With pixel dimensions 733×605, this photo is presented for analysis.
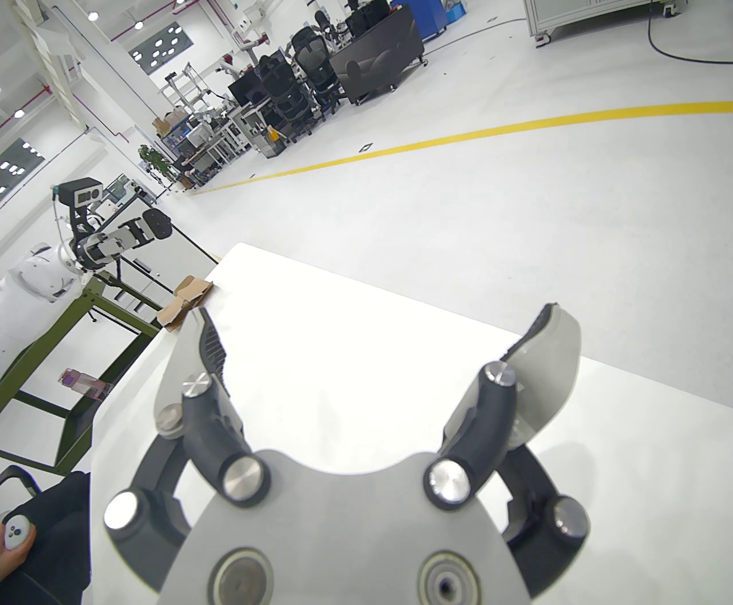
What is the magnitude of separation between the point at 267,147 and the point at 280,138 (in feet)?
0.68

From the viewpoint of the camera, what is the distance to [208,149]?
425.2 cm

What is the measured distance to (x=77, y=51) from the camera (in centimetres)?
375.0

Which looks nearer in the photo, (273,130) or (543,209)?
(543,209)

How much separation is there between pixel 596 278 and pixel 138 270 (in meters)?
2.03

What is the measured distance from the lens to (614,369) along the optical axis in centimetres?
18.5

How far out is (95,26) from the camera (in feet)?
12.49

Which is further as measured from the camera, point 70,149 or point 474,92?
point 70,149

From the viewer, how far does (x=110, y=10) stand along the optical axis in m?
4.02

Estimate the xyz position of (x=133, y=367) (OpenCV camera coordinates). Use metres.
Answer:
(-0.559, 0.202, 0.650)

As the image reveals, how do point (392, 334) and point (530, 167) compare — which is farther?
point (530, 167)

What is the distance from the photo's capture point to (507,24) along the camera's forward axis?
272.2 centimetres

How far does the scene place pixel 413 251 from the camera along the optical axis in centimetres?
131.9

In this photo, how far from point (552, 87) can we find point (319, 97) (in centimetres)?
248.2

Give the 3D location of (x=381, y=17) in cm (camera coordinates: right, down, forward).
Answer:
(22.3, -255.2, 244.5)

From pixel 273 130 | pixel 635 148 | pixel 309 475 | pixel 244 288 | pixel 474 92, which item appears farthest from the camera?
pixel 273 130

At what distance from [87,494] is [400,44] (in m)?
3.65

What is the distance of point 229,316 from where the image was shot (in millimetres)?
556

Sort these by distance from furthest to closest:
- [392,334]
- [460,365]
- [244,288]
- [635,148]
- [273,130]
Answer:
[273,130] → [635,148] → [244,288] → [392,334] → [460,365]

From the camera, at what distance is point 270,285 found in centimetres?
54.3

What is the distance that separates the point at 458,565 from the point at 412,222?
149.1cm

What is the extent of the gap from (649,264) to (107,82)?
22.316 ft

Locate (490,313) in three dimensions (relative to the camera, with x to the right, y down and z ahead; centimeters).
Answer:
(45.5, 9.1, 92.6)
